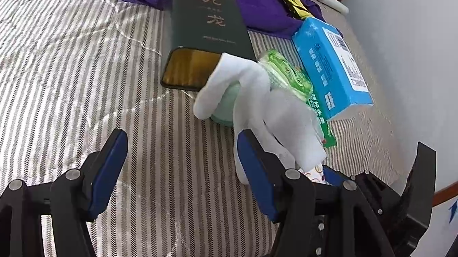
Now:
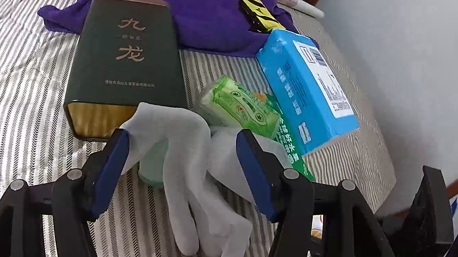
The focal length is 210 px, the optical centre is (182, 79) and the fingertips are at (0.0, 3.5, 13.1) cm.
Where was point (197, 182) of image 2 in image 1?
[259, 117]
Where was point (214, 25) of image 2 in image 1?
[259, 9]
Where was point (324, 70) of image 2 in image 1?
[346, 54]
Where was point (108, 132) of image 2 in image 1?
[188, 81]
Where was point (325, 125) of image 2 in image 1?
[346, 95]
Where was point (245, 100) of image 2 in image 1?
[289, 65]
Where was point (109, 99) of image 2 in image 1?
[206, 48]
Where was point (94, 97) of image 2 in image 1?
[196, 45]
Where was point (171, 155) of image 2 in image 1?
[241, 96]
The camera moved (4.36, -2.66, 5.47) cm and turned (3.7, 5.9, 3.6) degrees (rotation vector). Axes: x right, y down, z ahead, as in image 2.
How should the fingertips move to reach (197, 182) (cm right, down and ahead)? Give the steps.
Match in image 1: (259, 117)
Lens distortion: too large to triangulate
Depth by eye ≈ 13.0 cm
Right of the camera ≈ 1.0 cm
Down from the camera ≈ 7.0 cm
From the fingertips = (right, down, depth) - fingertips = (1.0, 7.0, 13.0) - (0.0, 3.5, 13.1) = (1.0, 3.5, -0.1) cm
Between the fingers? no
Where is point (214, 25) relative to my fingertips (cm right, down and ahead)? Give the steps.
Match in image 1: (259, 9)
Lens distortion: too large to triangulate
Depth by eye ≈ 24.1 cm
Right of the camera ≈ 3.8 cm
Down from the camera ≈ -6.4 cm
From the fingertips = (right, down, depth) - fingertips = (3.8, -6.4, 24.1) - (0.0, 3.5, 13.1) = (3.8, -9.9, 11.0) cm
Between the fingers? no
